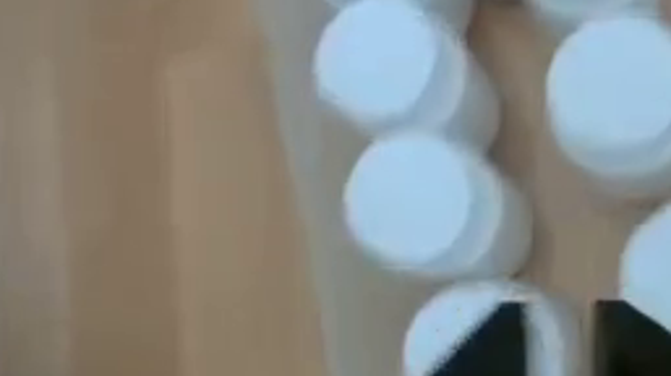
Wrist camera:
### The surface at (66, 293) — depth?
34.7 cm

### The surface at (549, 236) — depth?
27.7 cm

### The surface at (79, 87) — depth?
36.2 cm

### The surface at (403, 332) — depth?
29.1 cm

### The surface at (356, 372) — depth?
29.6 cm

### The surface at (505, 186) — depth?
23.8 cm

### Camera-to-surface at (176, 259) range?
33.1 cm

### Estimate, in the real 3D scene, the distance from the surface at (356, 372) to the surface at (403, 332).
2.2 cm

